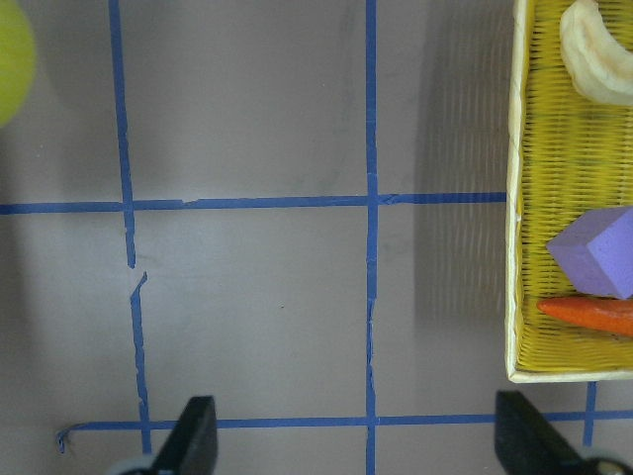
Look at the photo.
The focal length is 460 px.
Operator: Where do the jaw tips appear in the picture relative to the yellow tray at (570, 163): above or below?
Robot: Below.
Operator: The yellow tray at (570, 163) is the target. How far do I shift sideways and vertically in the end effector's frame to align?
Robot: Right by 0.230 m, then up by 0.101 m.
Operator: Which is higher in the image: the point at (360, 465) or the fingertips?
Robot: The fingertips.
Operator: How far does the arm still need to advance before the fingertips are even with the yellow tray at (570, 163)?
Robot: 0.299 m.
